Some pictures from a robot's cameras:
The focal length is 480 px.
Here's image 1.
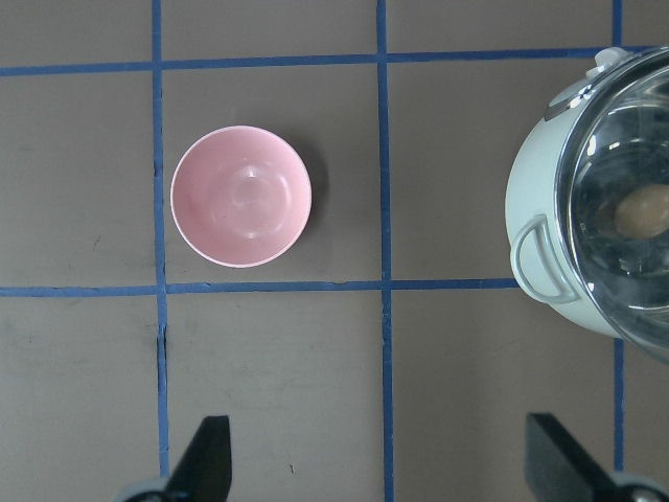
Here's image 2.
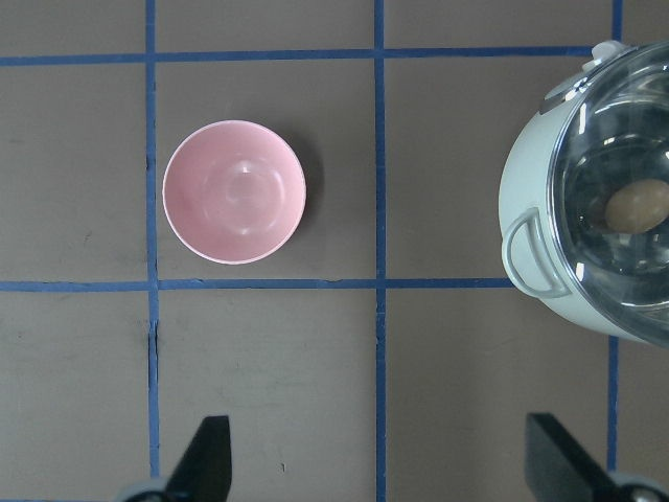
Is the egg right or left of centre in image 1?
right
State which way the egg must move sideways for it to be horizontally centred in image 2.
left
